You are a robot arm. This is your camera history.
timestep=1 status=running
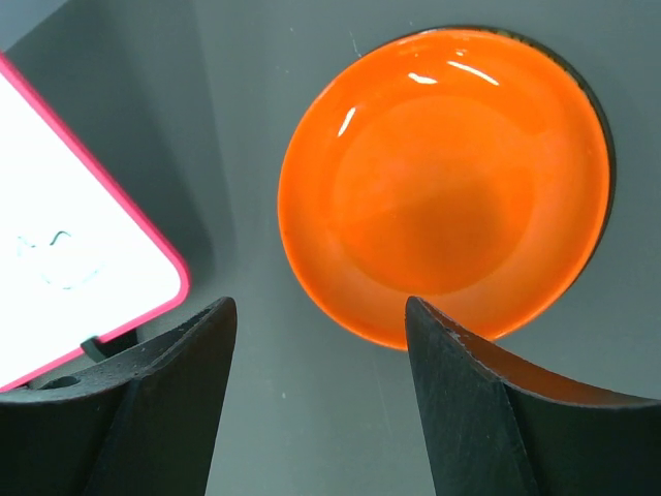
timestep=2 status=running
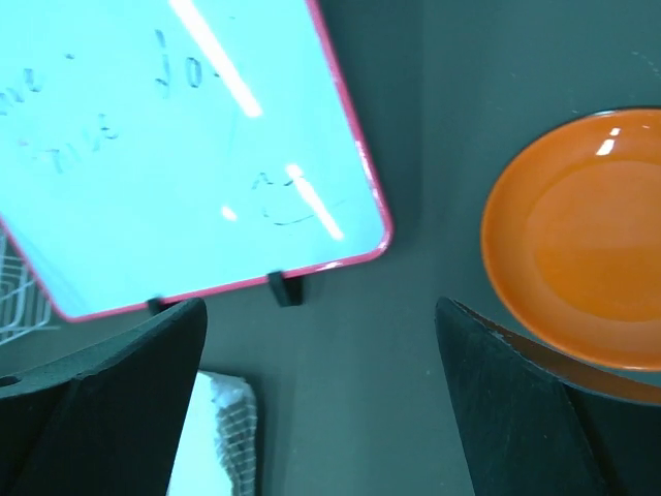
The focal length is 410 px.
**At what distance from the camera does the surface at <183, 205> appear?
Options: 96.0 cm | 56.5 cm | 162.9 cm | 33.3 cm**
33.3 cm

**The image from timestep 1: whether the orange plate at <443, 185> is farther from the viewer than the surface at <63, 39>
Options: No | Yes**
No

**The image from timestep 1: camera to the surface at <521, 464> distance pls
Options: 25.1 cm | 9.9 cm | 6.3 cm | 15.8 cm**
6.3 cm

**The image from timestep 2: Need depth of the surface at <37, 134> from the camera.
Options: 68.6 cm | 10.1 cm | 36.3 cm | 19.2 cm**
36.3 cm

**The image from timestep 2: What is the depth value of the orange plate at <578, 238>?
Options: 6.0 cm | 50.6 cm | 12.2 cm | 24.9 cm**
24.9 cm

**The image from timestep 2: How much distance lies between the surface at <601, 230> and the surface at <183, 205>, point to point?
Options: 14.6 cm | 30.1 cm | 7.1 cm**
30.1 cm

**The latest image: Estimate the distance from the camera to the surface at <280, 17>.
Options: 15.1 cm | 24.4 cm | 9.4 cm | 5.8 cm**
24.4 cm

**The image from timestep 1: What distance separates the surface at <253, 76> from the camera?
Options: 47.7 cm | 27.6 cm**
27.6 cm

